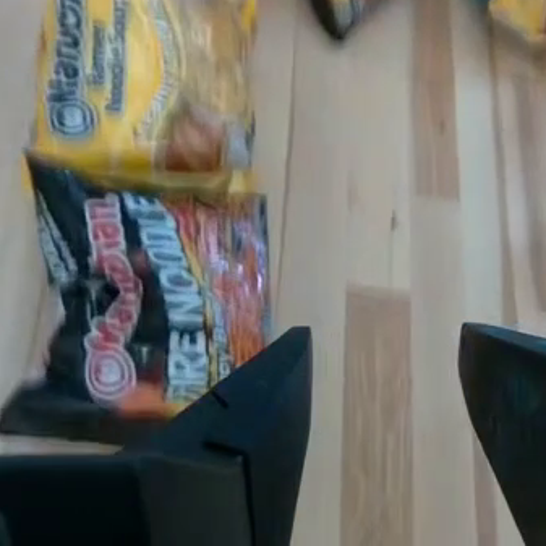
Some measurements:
Current distance from fingertips to the yellow packet seen at (146, 36)?
24.9 centimetres

